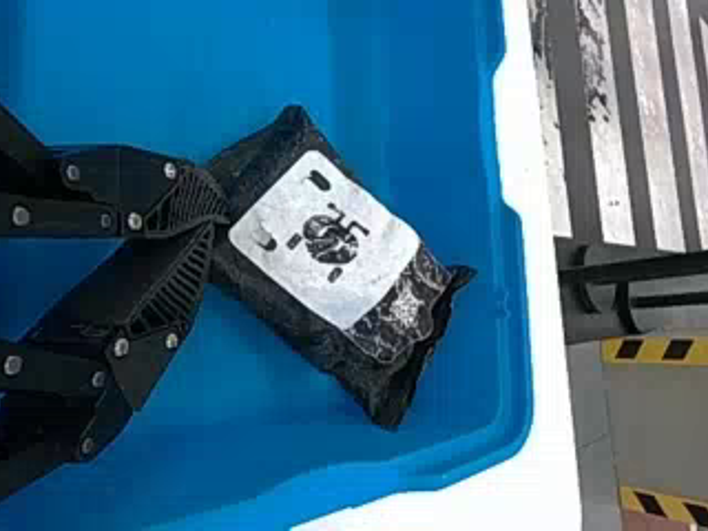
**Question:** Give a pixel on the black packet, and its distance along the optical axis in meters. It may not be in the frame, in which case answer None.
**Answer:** [330, 251], 0.20 metres

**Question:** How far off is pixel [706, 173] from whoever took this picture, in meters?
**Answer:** Maybe 3.67 metres.

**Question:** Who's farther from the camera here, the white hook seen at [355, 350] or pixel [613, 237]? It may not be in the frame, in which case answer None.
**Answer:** None

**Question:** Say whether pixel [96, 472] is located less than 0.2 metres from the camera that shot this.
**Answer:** yes

